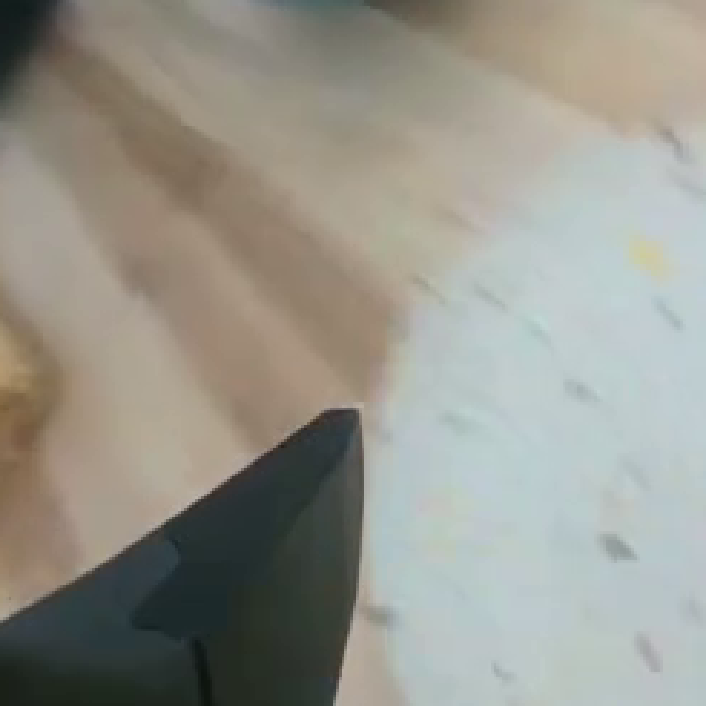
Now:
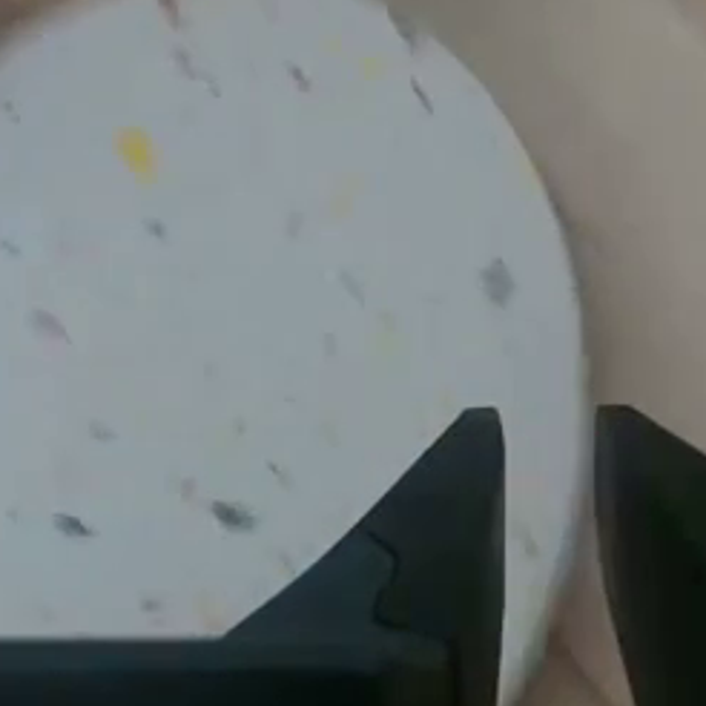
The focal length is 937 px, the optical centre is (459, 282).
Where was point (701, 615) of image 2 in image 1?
on the gripper
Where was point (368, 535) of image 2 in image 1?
on the gripper
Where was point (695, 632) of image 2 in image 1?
on the gripper
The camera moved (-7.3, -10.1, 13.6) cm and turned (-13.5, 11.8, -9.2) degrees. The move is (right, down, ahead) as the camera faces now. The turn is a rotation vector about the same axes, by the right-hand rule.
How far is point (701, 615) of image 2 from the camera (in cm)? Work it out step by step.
Match in image 1: it moves with the camera, so can't triangulate
Estimated depth: about 7.1 cm
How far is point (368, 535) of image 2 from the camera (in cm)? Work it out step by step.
Match in image 1: it moves with the camera, so can't triangulate
Estimated depth: about 7.3 cm
